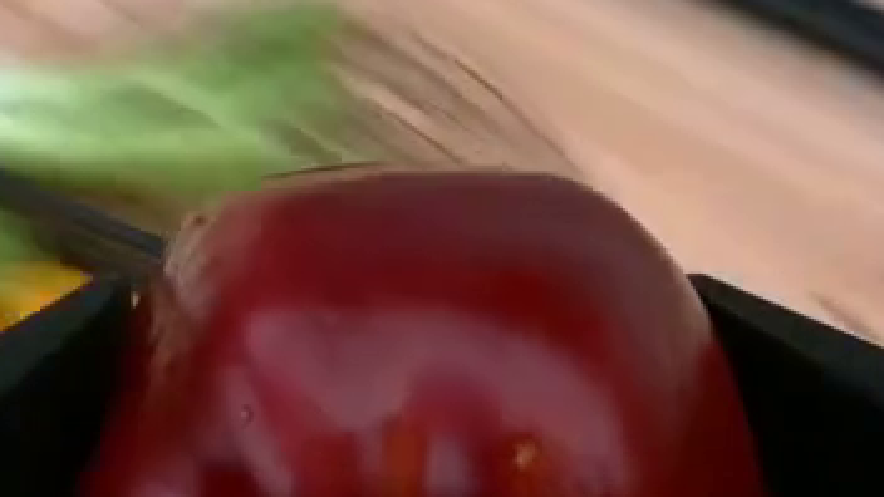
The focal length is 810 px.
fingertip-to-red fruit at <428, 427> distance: 0.044 m
